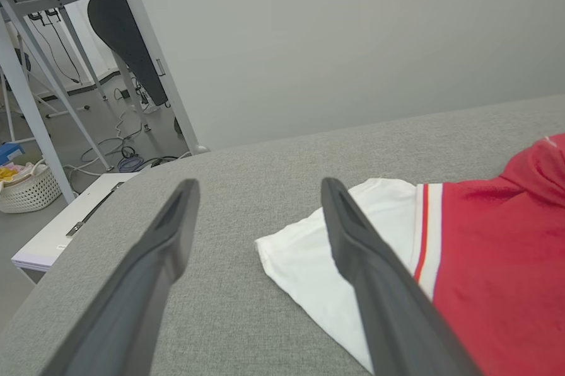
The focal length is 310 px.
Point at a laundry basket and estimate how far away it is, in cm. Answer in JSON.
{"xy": [23, 187], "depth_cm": 113.6}
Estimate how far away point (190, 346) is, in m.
0.21
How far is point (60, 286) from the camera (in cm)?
30.4
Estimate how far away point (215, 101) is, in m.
0.67
